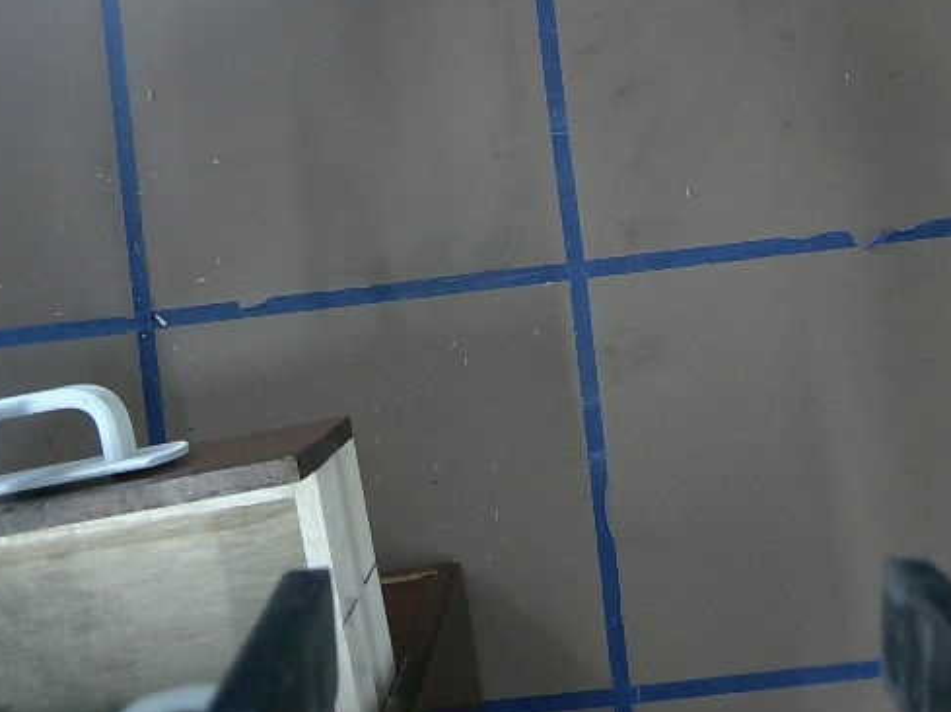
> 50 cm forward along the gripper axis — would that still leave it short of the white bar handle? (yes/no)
no
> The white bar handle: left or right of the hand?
left
